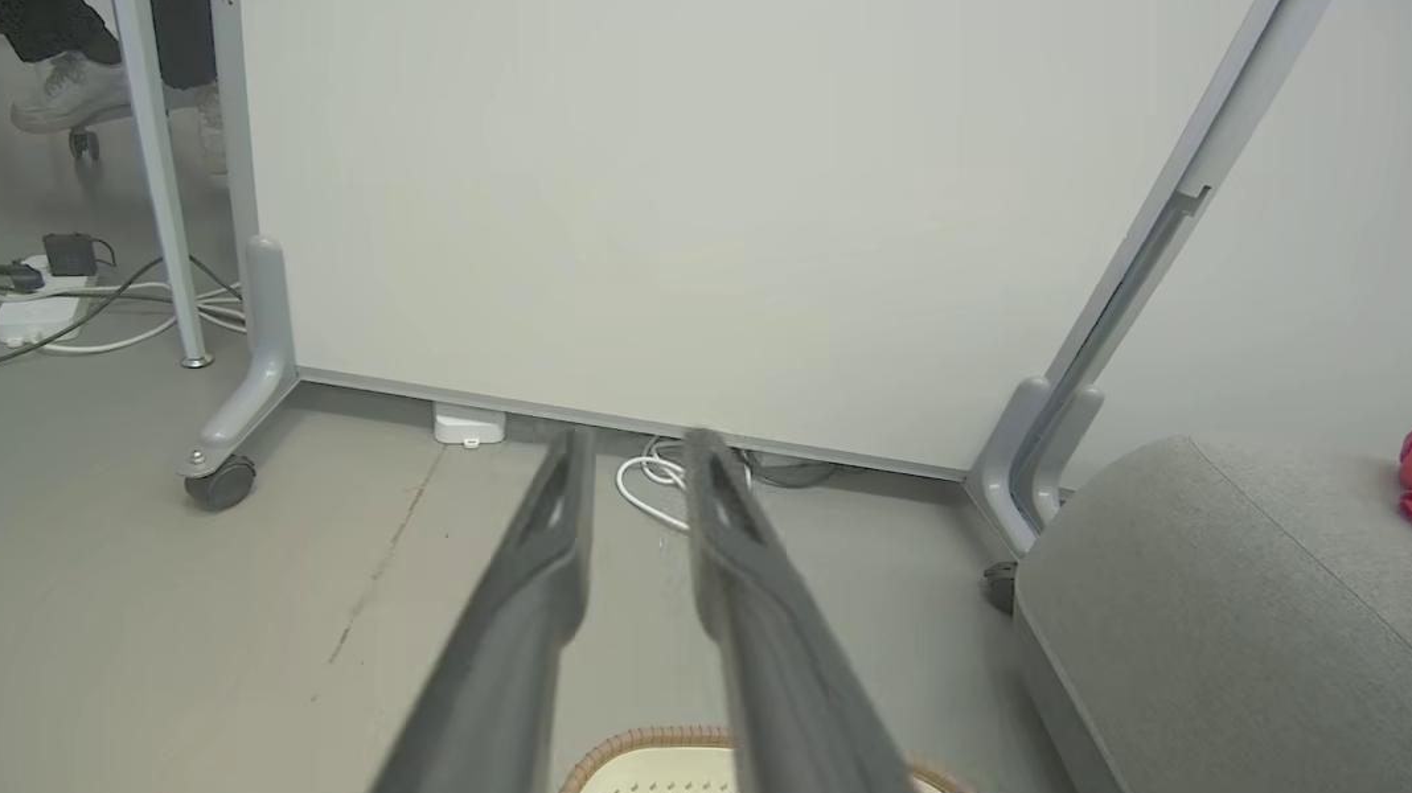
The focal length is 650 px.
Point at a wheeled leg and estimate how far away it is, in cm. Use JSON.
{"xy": [216, 472], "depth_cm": 66.6}
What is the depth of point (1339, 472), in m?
0.47
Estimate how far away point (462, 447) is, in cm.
84.8
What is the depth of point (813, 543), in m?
0.83
